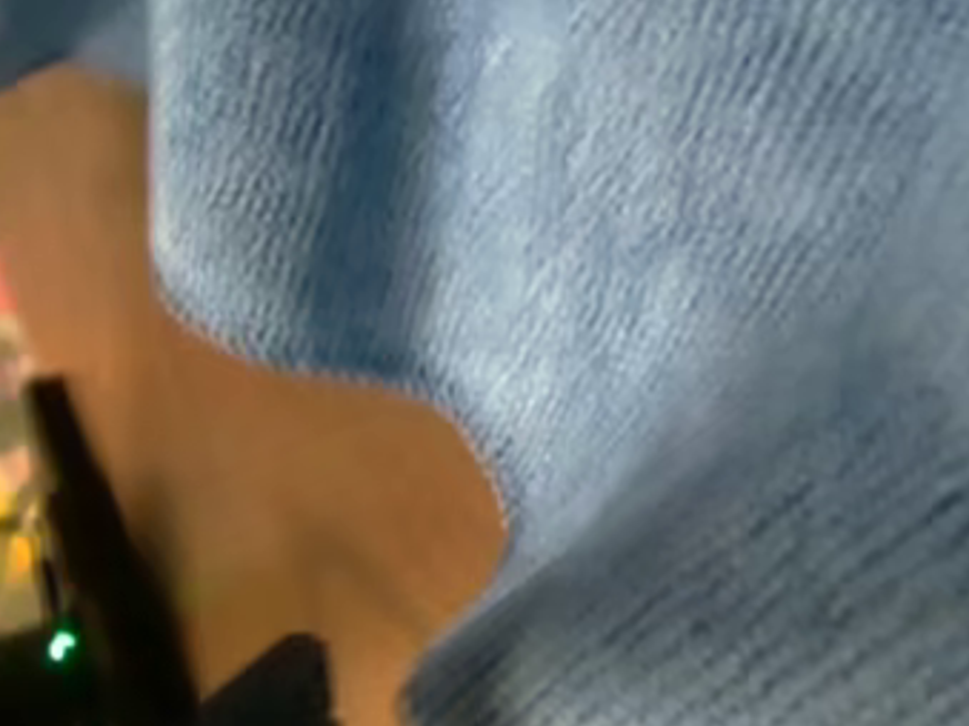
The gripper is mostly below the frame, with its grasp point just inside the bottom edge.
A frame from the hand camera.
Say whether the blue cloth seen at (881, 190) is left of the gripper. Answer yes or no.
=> No
